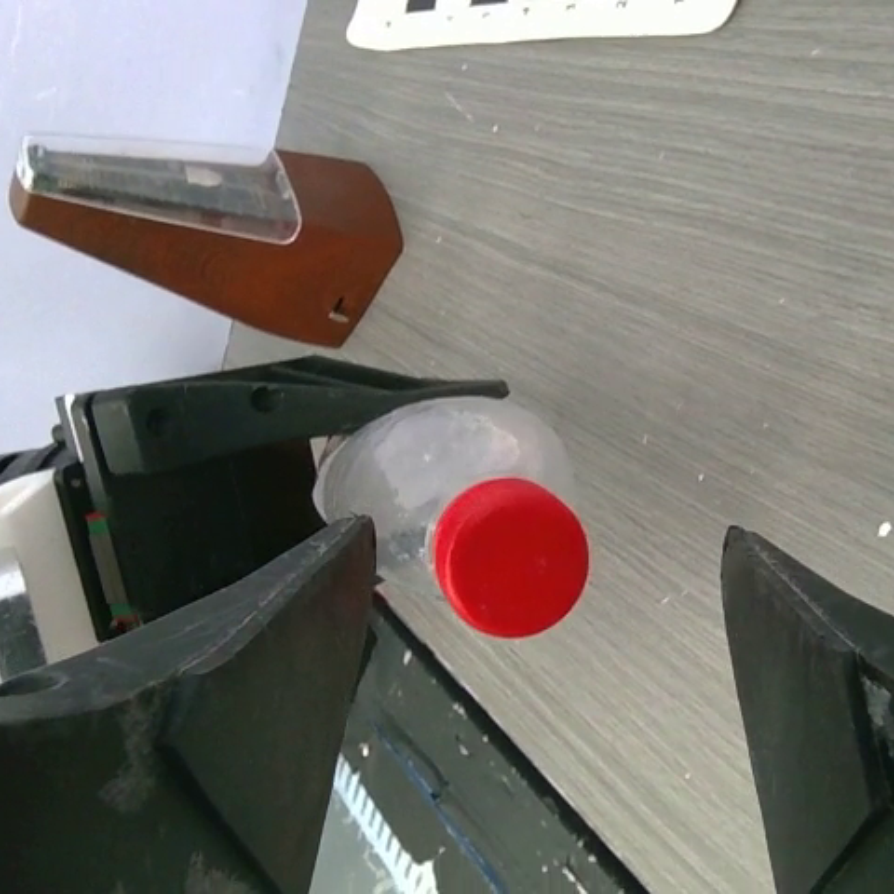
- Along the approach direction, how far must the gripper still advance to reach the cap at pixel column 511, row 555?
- Along where the gripper points, the separation between its tips and the cap at pixel column 511, row 555 is 0.6 centimeters.
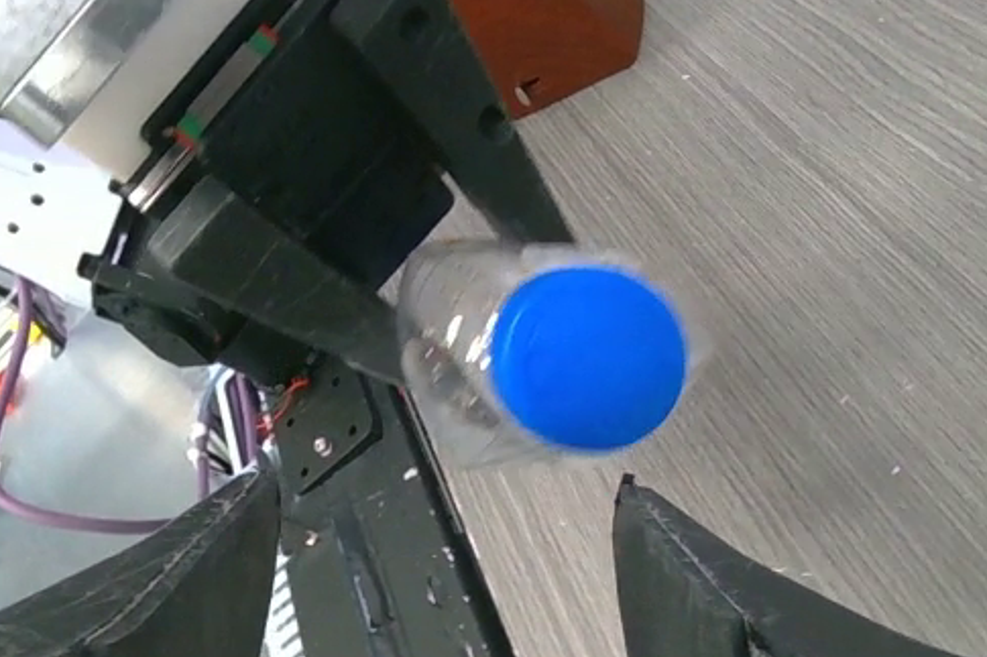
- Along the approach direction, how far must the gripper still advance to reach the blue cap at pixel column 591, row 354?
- Along where the gripper points, the separation between its tips and the blue cap at pixel column 591, row 354 is 0.8 centimeters.
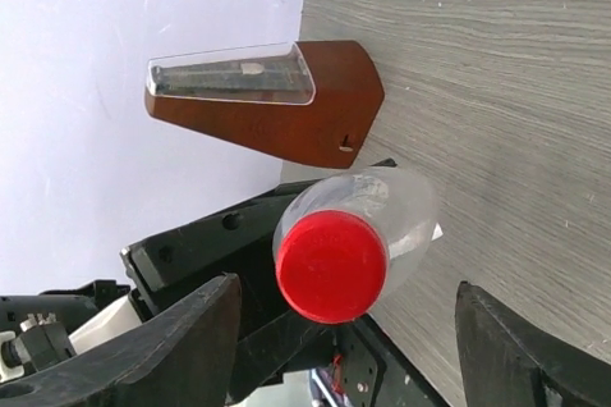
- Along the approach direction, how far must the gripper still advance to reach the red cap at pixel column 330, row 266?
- Along where the gripper points, the separation between its tips and the red cap at pixel column 330, row 266 is 0.7 centimeters.
